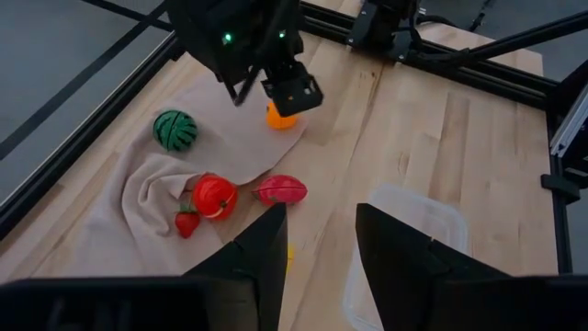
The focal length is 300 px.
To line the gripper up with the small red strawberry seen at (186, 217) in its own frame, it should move 15.6 centimetres left and 14.1 centimetres down.
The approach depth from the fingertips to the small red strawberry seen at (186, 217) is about 25.1 centimetres.
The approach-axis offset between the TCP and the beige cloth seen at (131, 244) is 22.4 centimetres.
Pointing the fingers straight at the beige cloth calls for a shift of 22.1 centimetres left and 16.5 centimetres down.
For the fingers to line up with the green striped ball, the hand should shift 18.7 centimetres left.
